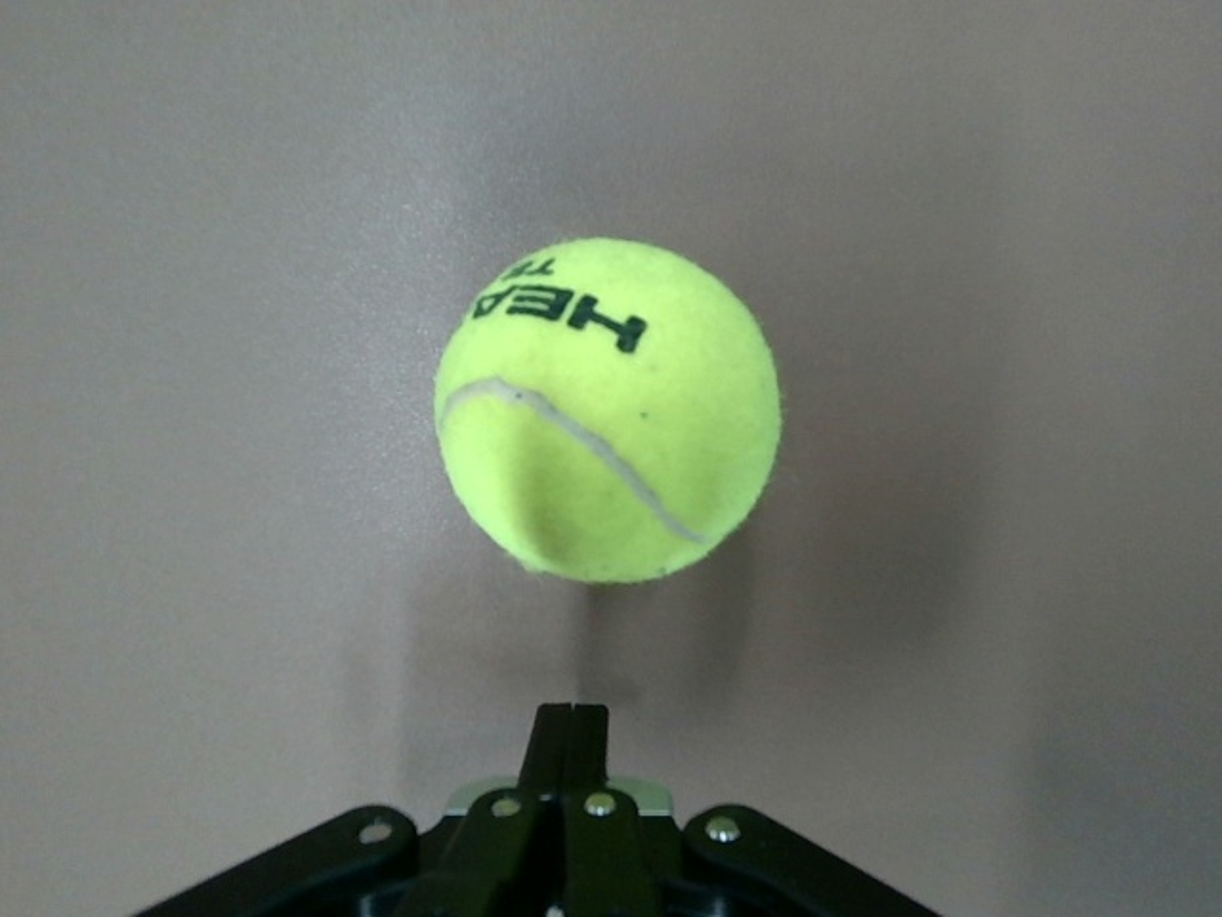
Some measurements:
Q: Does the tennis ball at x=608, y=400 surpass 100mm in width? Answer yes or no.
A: No.
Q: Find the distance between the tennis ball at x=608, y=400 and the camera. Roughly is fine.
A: About 12cm from the camera.
